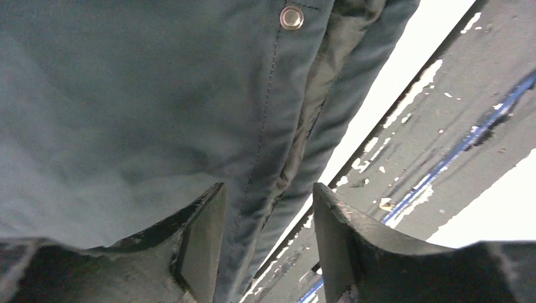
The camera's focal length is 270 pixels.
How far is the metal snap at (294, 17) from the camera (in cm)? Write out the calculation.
Real span ~ 1.0 cm
Opposite edges: (280, 17), (303, 17)
Span in the image = 303 - 280 = 23 px
Distance from the camera = focal length * real span / span in the image = 270 * 1.0 / 23 = 11.7 cm
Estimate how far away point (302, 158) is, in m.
0.173
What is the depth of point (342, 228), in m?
0.083
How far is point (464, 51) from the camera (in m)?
0.149
